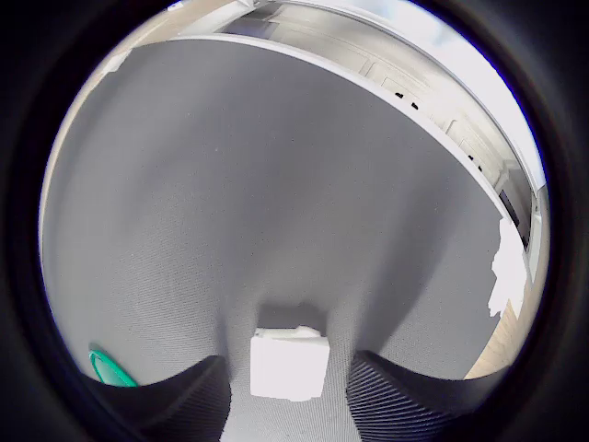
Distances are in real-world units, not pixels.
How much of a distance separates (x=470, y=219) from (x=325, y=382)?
0.292ft

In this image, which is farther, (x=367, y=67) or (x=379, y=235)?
(x=367, y=67)

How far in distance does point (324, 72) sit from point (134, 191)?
3.64 inches

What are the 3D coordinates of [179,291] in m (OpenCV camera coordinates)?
(-0.042, 0.023, 0.081)

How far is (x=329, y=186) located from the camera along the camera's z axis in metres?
0.084

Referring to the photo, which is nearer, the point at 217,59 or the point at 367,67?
the point at 217,59

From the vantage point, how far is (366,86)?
0.287 ft

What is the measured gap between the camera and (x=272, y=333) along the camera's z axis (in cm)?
7.6

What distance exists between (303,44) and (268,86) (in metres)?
0.153

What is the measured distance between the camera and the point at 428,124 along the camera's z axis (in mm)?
87

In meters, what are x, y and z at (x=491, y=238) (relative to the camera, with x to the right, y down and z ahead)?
(0.094, 0.005, 0.085)

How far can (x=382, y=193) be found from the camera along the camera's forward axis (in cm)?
8.5

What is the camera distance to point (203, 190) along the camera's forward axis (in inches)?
3.30

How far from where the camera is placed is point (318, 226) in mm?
84

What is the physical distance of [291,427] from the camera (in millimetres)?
78

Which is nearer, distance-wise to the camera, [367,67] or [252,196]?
[252,196]

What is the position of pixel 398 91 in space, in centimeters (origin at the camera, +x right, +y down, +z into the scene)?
(8.8, -12.0, 17.6)

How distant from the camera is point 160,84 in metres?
0.087

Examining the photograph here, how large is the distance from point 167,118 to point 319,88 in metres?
0.065

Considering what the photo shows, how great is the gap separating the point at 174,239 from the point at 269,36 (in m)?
0.226

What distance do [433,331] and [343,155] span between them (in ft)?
0.257
